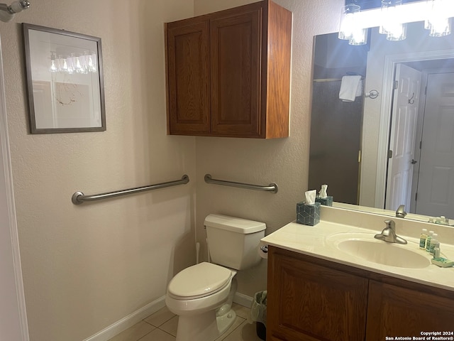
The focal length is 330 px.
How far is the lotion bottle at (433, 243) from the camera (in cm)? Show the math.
Endpoints: (436, 233), (431, 254)
True span ~ 10.1 cm
Span in pixels = sqrt((436 - 431)**2 + (254 - 233)**2) = 22 px
Distance = focal length * true span / span in pixels = 330 * 10.1 / 22 = 151.5 cm
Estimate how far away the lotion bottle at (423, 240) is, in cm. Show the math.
Endpoints: (424, 228), (421, 248)
True span ~ 10.2 cm
Span in pixels = sqrt((424 - 421)**2 + (248 - 228)**2) = 20 px
Distance = focal length * true span / span in pixels = 330 * 10.2 / 20 = 168.3 cm
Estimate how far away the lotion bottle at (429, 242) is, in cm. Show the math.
Endpoints: (431, 231), (426, 251)
True span ~ 10.2 cm
Span in pixels = sqrt((431 - 426)**2 + (251 - 231)**2) = 21 px
Distance = focal length * true span / span in pixels = 330 * 10.2 / 21 = 160.3 cm
